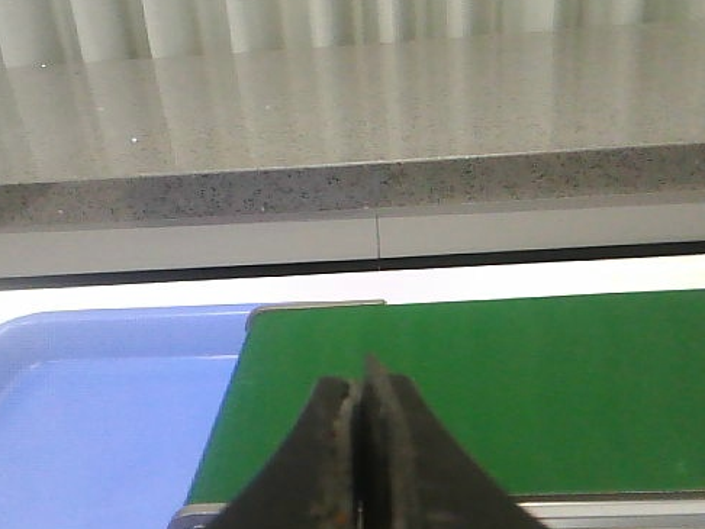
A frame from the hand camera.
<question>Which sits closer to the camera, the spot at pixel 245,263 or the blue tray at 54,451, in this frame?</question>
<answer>blue tray at 54,451</answer>
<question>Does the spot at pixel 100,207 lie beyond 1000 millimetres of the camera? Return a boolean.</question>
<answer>False</answer>
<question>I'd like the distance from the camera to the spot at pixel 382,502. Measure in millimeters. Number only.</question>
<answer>93</answer>
